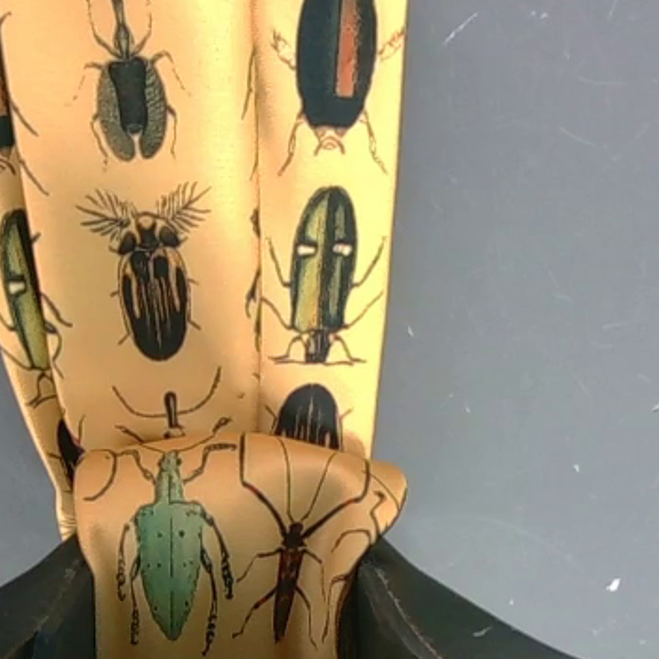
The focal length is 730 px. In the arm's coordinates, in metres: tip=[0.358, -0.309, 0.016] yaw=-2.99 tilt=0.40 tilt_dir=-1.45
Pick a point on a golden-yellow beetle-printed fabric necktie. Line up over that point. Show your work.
Golden-yellow beetle-printed fabric necktie: pixel (169, 148)
Spot straight below the gripper: (227, 524)
Offset right in the picture ≈ -0.008 m
Offset up in the picture ≈ 0.073 m
Picture right, in the arm's axes = (cos(yaw), sin(yaw)) = (cos(-2.99), sin(-2.99)) = (-0.989, -0.151)
Picture up, in the arm's axes = (-sin(yaw), cos(yaw)) = (0.151, -0.989)
Move = offset right × picture right + offset up × picture up = -0.008 × (-0.989, -0.151) + 0.073 × (0.151, -0.989) = (0.019, -0.071) m
New position = tip + move = (0.358, -0.309) + (0.019, -0.071) = (0.377, -0.380) m
Length of the move = √(0.019² + (-0.071)²) = 0.073 m
Already lined up (within 0.02 m)? 0.073 ≥ 0.02, so no
